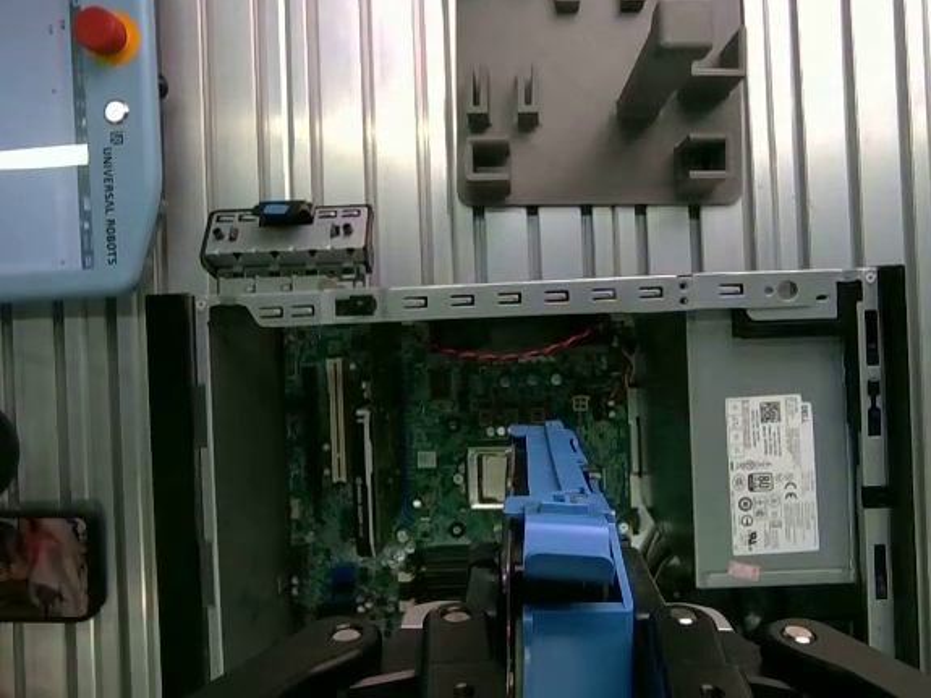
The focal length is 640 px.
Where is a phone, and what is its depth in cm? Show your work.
Pixel: (52, 551)
Endpoints: (52, 510), (52, 621)
Span in pixels = 621 - 510 = 111 px
Real span ~ 8.0 cm
Depth = focal length * real span / span in pixels = 640 * 8.0 / 111 = 46.1 cm
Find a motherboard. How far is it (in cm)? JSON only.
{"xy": [400, 410], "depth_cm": 44.6}
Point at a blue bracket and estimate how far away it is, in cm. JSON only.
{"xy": [577, 645], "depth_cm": 11.5}
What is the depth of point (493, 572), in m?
0.133
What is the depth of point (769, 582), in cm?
31.2
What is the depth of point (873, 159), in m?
0.472
